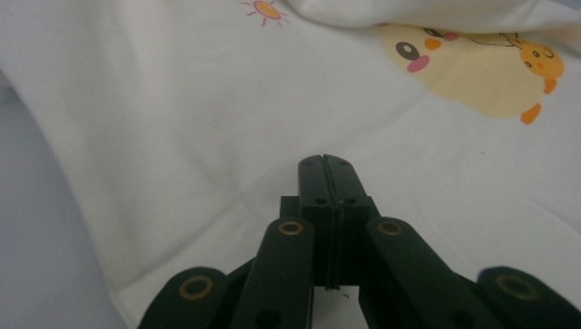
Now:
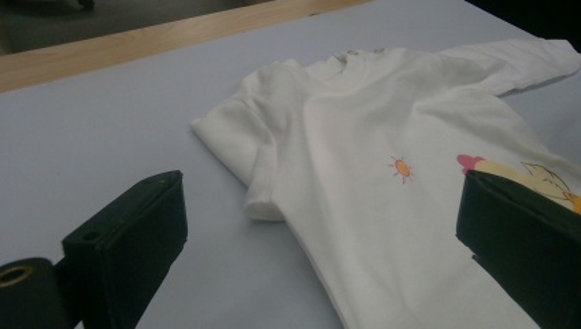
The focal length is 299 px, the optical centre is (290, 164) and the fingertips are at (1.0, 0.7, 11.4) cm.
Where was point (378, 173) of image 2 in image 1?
[222, 9]
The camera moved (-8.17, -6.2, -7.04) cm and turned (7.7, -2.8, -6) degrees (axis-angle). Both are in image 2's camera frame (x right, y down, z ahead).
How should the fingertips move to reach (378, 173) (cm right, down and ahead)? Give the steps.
Match in image 1: (222, 9)
Lens distortion: small
Corrected for the turn = (222, 9) rotated by (-7.7, 2.8, 6) degrees = (254, 53)
Parallax in x = 254 - 378 = -124 px
Pixels from centre = 254 - 290 = -36 px
Depth = (focal length * move right - pixels from centre * move ahead) / parallax = (299 * (-8.17) - (-36) * (-7.04)) / (-124) = (-2442.83 - 253.44) / (-124) = -2696.27 / (-124) = 21.7 cm
Right of the camera = (x - centre x) * depth / focal length = (378 - 290) * 21.7 / 299 = 6.4 cm
Down from the camera = (y - centre y) * depth / focal length = (173 - 164) * 21.7 / 299 = 0.7 cm
From the fingertips = (right, down, depth) - fingertips = (6.4, 0.7, 21.7) - (1.0, 0.7, 11.4) = (5.4, 0.0, 10.3) cm
If I closed now, would that point be between the fingertips? no
